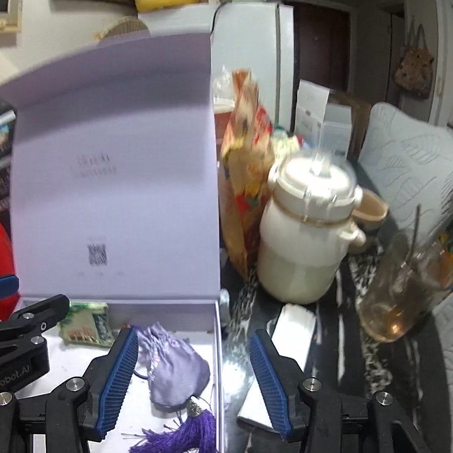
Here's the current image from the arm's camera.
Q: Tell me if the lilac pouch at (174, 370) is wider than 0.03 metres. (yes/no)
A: yes
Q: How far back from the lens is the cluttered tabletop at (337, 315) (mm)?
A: 268 millimetres
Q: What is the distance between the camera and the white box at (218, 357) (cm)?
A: 20.3 centimetres
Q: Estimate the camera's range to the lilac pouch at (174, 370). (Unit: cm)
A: 20.6 centimetres
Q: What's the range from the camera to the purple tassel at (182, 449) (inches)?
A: 7.2 inches
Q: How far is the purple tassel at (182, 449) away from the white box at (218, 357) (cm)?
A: 9.1 centimetres
